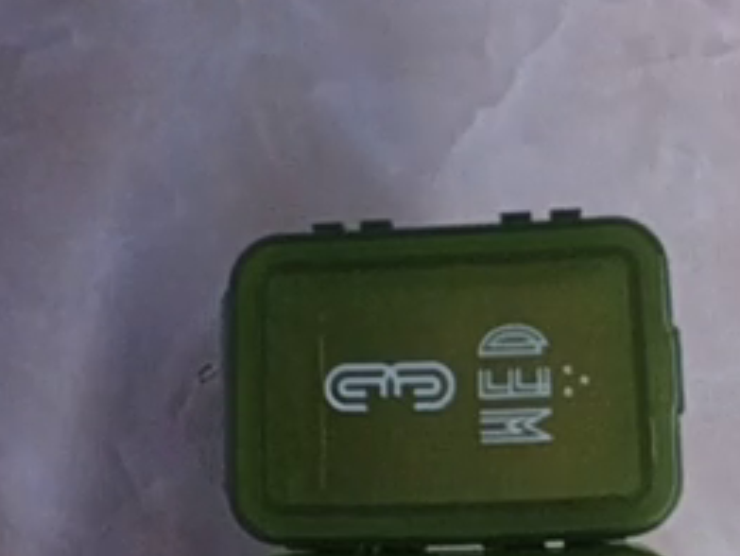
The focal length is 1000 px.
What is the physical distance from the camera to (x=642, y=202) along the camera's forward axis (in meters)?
0.15

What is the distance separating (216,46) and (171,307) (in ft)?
0.15

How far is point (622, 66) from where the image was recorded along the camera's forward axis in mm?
159

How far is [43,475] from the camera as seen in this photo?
158 mm

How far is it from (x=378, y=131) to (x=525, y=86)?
1.00 inches

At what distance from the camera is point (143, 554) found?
0.15m

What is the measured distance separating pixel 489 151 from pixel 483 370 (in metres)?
0.08

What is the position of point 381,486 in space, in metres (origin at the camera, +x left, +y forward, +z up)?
(-0.001, 0.085, -0.018)

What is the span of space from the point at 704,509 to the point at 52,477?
0.10 m

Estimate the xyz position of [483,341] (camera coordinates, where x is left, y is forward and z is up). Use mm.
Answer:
(-10, 86, -6)

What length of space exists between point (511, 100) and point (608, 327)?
0.272ft

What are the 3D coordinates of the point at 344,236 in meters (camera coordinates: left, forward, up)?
(0.002, 0.091, 0.004)

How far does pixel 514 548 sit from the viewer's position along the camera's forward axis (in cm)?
8.5

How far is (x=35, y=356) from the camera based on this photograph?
16.3 centimetres

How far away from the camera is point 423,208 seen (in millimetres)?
159

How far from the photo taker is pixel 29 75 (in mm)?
175

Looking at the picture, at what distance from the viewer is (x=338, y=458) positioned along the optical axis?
3.40 inches

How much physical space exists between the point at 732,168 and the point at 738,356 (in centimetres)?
3.0
